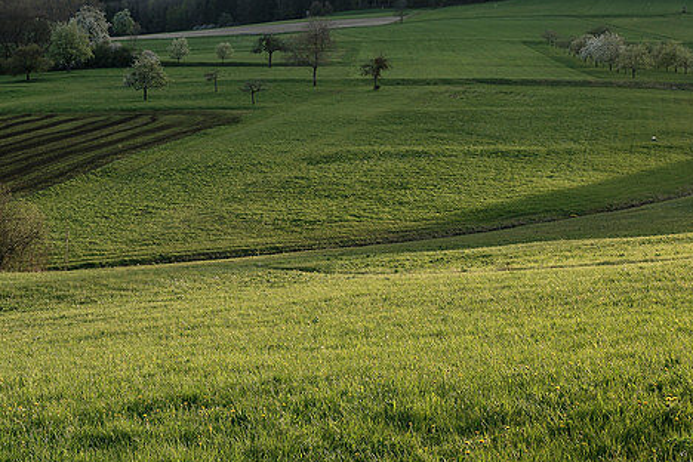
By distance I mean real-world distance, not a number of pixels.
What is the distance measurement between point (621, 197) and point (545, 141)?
17.1m

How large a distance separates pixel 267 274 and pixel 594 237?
1455 cm

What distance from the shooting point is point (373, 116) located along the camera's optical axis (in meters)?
74.4

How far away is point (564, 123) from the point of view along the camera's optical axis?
71.1m

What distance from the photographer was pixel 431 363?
10901 mm

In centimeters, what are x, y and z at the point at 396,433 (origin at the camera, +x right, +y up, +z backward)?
(43, -201, -780)

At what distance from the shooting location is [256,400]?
30.2 feet

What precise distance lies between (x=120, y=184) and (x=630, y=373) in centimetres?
4865

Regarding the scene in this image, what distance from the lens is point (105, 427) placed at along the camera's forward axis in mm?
8319

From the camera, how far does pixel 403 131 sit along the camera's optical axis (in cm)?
6892

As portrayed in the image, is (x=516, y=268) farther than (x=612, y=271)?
Yes

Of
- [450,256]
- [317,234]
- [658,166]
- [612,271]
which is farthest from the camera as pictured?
[658,166]

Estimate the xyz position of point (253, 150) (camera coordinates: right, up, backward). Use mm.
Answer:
(-8508, 7329, -62153)

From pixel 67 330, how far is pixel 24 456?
1013 cm

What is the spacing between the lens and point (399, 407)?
28.2 feet

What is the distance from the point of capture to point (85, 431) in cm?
818

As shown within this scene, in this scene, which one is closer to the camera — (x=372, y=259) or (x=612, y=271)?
(x=612, y=271)

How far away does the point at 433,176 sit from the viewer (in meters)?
55.0

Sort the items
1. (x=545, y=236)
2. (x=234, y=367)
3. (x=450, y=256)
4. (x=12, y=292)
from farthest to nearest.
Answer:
(x=545, y=236) > (x=450, y=256) > (x=12, y=292) > (x=234, y=367)

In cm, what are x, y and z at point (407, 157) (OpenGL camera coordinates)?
(472, 637, -6005)

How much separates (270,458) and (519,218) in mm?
39819

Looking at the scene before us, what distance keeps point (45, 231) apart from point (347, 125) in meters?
40.3

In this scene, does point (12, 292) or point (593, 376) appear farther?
point (12, 292)
